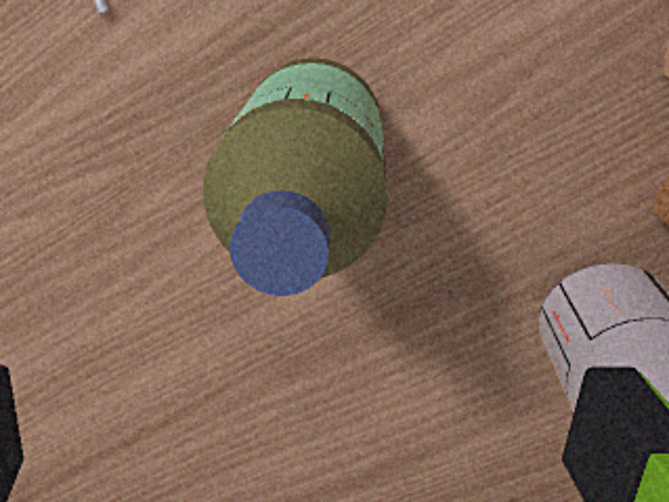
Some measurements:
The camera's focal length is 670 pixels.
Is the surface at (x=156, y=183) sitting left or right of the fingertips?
From what I can see, left.
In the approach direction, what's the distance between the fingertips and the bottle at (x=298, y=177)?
Roughly 9.7 centimetres.
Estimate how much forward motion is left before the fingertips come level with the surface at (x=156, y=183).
23.1 centimetres.
